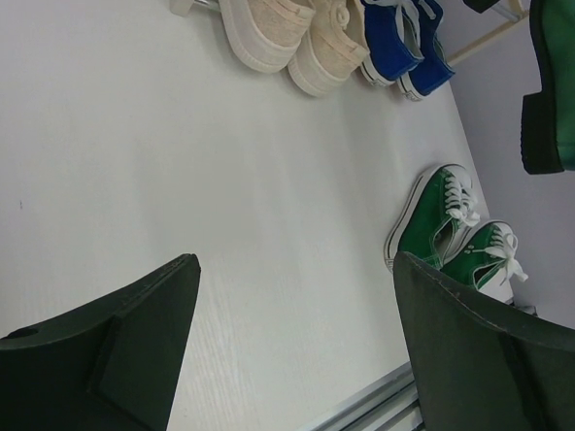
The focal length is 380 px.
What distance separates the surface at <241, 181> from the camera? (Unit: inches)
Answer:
17.2 in
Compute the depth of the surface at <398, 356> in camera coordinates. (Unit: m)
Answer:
0.513 m
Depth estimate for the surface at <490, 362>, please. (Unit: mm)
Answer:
73 mm
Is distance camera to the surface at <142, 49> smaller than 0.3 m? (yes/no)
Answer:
no
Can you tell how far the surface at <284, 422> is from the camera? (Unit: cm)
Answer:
39.6 cm
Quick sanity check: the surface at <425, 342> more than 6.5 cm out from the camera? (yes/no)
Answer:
yes
